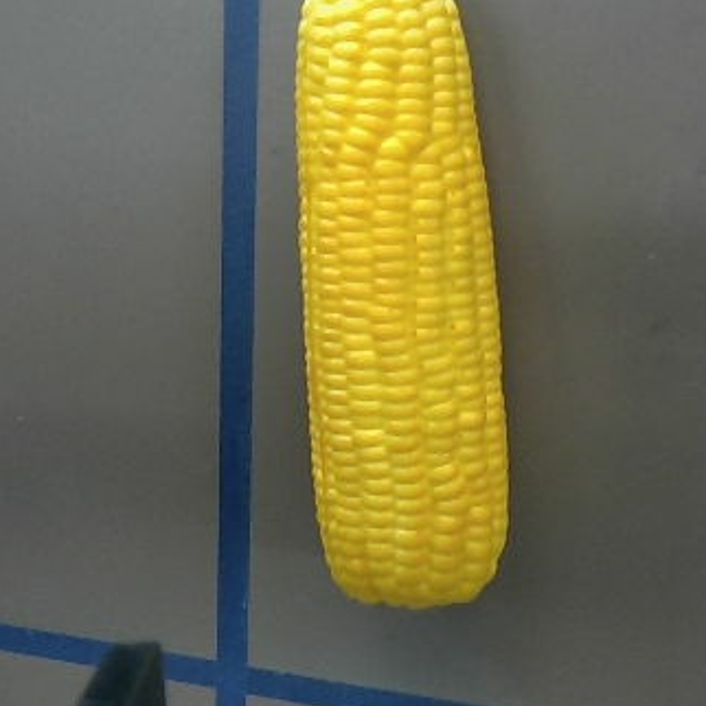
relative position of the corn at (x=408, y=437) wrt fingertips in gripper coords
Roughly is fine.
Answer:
8 millimetres to the left, 17 millimetres up and 77 millimetres forward
